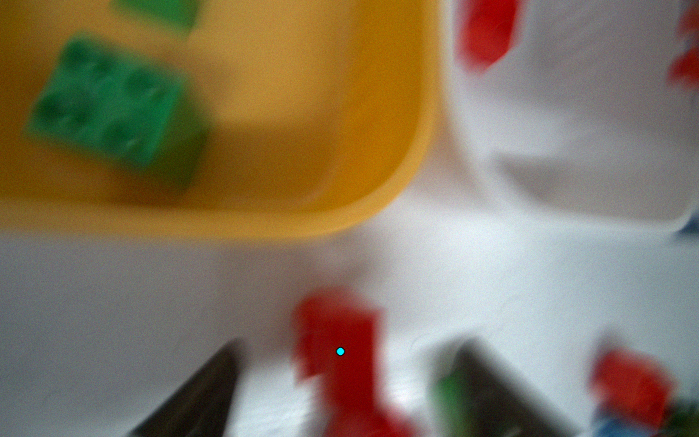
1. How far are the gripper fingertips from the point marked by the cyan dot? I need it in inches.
0.4 in
